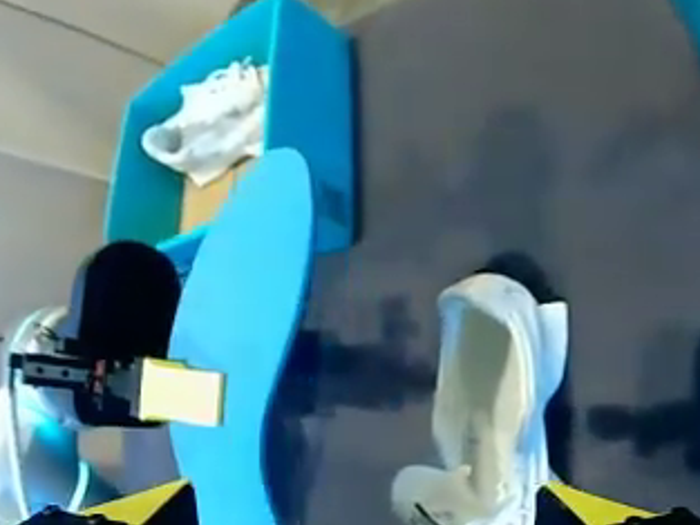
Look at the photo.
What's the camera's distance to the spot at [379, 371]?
48 centimeters.

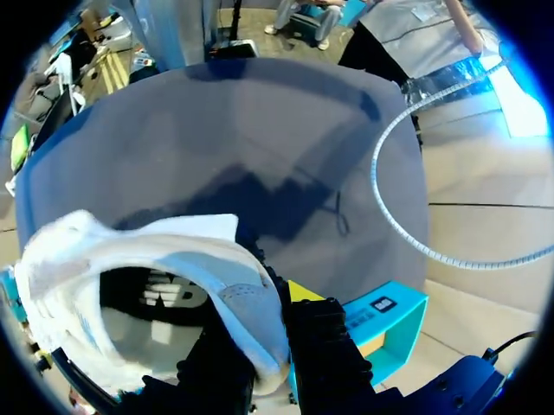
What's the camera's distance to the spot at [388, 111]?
42 centimeters.

